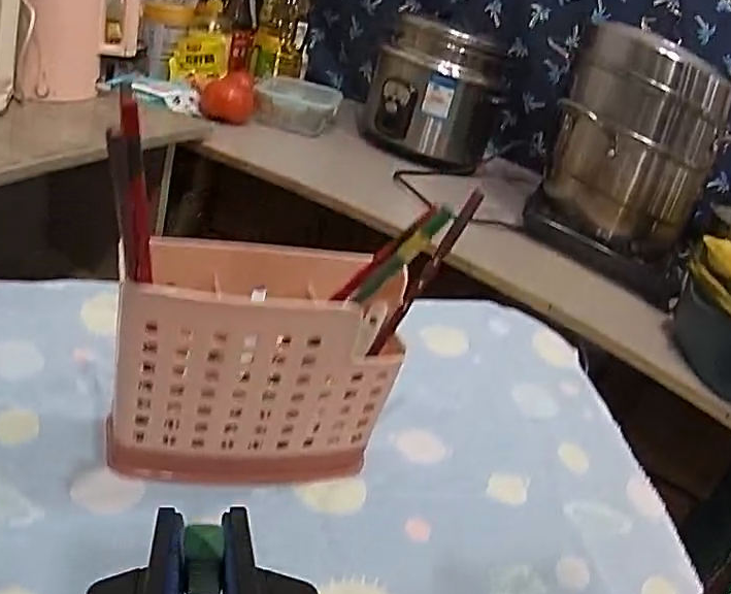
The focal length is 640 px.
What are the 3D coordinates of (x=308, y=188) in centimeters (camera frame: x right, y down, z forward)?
(-7.6, -15.4, 88.9)

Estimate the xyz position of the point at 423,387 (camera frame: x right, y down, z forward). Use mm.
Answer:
(52, 78, 560)

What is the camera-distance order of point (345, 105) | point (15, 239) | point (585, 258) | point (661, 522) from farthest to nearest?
point (345, 105), point (15, 239), point (585, 258), point (661, 522)

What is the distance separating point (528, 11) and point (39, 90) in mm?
960

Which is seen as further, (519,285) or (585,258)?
(585,258)

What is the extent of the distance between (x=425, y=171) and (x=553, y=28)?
46.3 cm

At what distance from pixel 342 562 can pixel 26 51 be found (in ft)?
2.856

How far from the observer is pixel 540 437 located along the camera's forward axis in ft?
1.777

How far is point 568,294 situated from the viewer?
834 millimetres

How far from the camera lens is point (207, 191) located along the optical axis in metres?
1.100

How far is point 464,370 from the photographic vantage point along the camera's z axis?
0.598 m

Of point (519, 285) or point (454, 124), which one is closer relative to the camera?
point (519, 285)

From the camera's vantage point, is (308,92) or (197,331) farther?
(308,92)

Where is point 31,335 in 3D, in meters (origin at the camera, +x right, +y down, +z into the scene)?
(-0.265, 0.028, 0.457)

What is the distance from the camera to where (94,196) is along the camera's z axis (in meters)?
1.053

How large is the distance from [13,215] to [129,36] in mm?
424

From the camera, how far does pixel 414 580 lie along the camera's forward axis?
38.3 centimetres

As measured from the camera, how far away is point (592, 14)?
115.6 cm

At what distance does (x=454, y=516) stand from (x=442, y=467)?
4.8 centimetres

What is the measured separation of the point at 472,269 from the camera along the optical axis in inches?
32.32

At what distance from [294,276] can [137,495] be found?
17.6 cm

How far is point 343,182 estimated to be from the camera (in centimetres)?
94.8

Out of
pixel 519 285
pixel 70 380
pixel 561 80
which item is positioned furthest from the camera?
pixel 561 80
